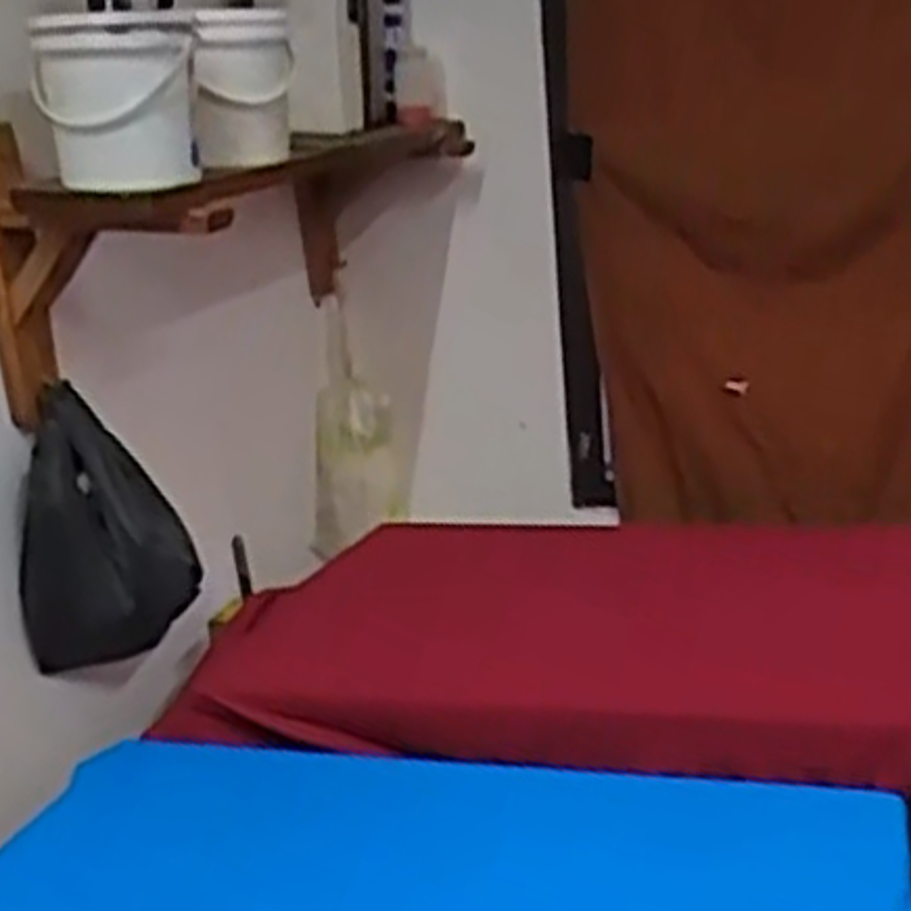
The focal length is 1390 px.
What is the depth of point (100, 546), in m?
1.17
